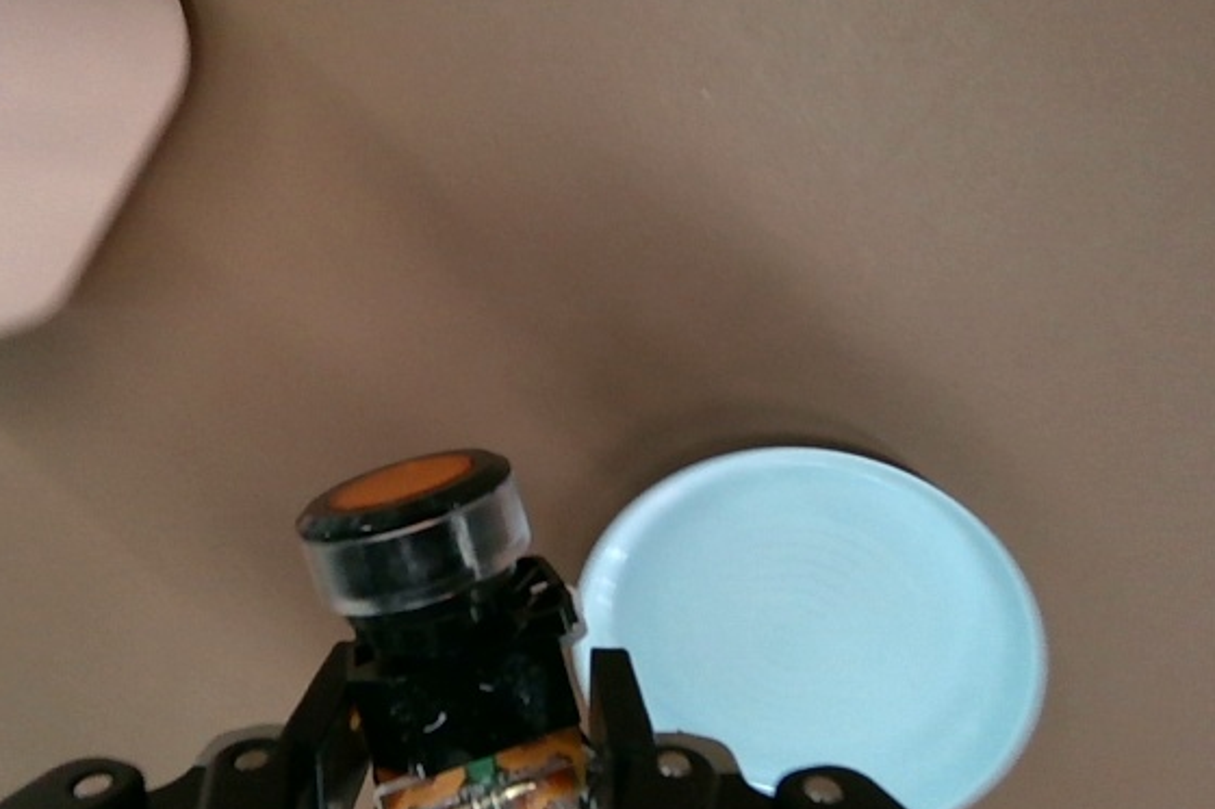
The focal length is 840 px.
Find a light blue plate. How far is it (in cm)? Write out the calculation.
Pixel: (810, 608)
Endpoints: (625, 512), (1025, 739)
Apparent size = sqrt((1025 - 625)**2 + (739 - 512)**2) = 460 px
Physical size ~ 18.3 cm
Distance = focal length * physical size / apparent size = 840 * 18.3 / 460 = 33.4 cm
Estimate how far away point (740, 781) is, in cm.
11.8
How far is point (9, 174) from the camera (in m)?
0.277
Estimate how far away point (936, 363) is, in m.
0.319
